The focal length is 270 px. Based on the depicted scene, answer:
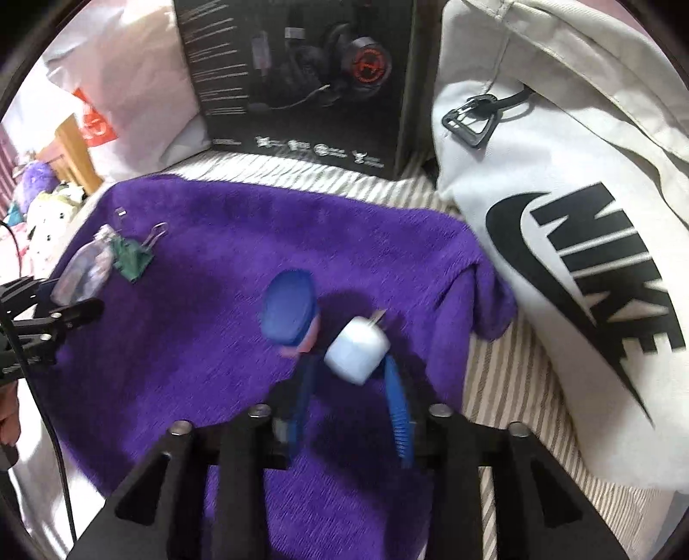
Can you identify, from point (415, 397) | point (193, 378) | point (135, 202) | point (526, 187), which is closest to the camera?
point (415, 397)

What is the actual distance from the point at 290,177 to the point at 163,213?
0.12 m

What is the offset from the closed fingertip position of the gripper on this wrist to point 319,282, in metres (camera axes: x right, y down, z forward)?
(-0.019, -0.043, 0.021)

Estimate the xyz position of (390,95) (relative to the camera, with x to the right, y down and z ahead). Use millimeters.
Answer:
(27, -133, 141)

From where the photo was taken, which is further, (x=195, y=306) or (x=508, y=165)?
(x=195, y=306)

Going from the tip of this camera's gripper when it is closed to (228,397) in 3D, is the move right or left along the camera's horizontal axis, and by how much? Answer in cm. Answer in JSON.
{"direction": "left", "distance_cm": 6.4}

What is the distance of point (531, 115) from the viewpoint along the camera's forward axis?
93mm

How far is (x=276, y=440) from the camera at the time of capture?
0.06m

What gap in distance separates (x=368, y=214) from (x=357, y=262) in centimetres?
2.9

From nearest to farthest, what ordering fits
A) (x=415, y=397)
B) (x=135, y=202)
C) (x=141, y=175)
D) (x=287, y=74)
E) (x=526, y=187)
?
(x=415, y=397) → (x=526, y=187) → (x=287, y=74) → (x=135, y=202) → (x=141, y=175)

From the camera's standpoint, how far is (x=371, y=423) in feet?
0.38

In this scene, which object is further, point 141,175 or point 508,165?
point 141,175

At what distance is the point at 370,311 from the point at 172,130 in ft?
0.92

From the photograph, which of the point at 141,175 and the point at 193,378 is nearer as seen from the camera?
the point at 193,378

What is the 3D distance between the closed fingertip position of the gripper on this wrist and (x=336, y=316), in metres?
0.03

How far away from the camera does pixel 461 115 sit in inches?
4.86

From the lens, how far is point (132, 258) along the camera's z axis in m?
0.15

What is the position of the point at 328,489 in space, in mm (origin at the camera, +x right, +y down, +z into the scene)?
(-10, 91, 99)

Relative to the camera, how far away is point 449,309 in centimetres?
11.5

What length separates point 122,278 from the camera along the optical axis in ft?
0.51

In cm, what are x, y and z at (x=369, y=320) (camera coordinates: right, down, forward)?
(1.0, 1.4, 13.8)

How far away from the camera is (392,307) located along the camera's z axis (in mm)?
142

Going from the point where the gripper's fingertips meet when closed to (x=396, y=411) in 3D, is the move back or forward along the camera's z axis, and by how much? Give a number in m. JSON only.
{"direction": "back", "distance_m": 0.045}

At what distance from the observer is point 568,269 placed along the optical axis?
0.09 metres

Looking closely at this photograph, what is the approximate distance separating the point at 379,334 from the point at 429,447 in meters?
0.06

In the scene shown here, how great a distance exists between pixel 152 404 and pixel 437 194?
254 mm

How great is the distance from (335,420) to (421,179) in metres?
0.20
